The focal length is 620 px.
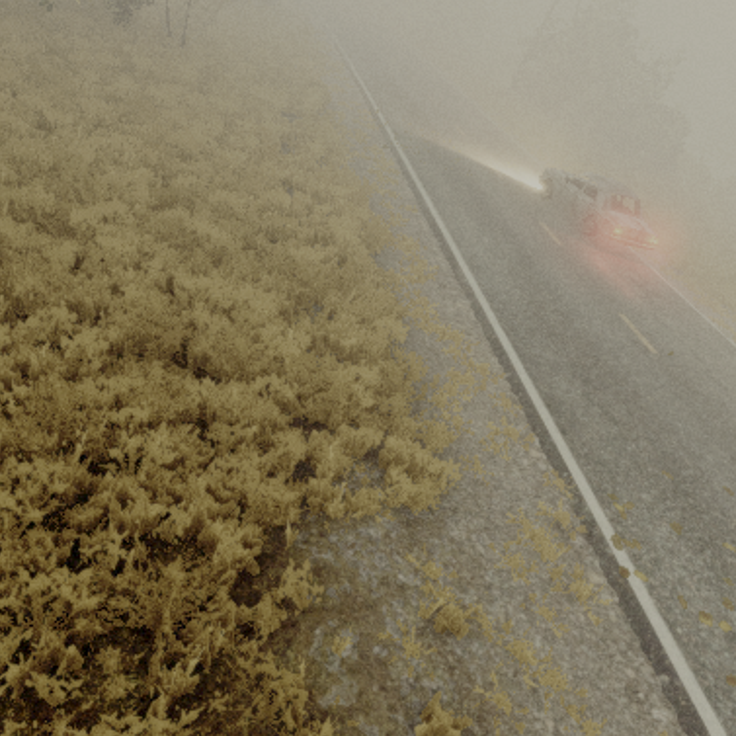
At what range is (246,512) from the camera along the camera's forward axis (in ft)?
19.5

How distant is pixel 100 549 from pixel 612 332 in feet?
35.2

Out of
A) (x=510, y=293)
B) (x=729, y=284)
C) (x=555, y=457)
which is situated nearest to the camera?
(x=555, y=457)

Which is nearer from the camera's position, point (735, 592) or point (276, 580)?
point (276, 580)

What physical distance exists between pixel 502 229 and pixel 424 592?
468 inches

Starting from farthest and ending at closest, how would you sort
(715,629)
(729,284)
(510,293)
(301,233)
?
(729,284) > (510,293) > (301,233) > (715,629)

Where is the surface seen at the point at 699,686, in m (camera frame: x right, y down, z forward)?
(3.18, 3.06, 6.16)

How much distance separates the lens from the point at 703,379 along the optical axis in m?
12.5

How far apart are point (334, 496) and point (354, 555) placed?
2.12 feet

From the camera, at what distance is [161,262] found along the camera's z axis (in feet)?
29.6

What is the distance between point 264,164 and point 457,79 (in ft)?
110

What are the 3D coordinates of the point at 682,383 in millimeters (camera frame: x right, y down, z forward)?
(5791, 291, 11876)

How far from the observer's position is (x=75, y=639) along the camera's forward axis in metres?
4.55

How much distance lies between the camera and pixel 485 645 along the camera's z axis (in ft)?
19.1

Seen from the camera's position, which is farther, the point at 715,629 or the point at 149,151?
the point at 149,151

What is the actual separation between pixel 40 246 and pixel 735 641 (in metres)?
9.55

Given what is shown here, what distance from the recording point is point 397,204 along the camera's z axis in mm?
15606

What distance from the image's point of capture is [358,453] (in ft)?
23.8

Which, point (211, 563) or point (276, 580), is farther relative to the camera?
point (276, 580)

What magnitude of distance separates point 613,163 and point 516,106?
7.33 m

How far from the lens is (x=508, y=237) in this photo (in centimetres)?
1571

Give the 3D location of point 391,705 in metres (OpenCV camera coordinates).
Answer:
(0.18, 2.71, 5.01)
